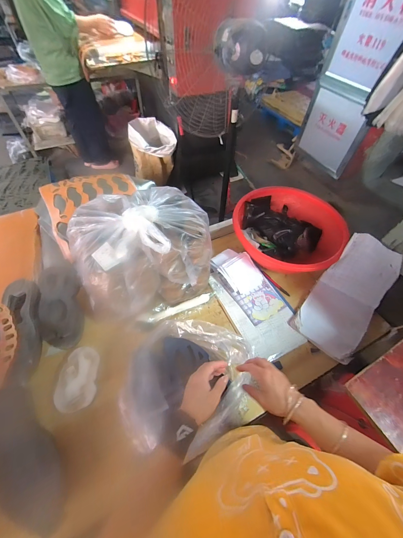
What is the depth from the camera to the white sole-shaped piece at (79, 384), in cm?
60.7
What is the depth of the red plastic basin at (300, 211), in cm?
86.9
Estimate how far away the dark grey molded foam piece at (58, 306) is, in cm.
67.8
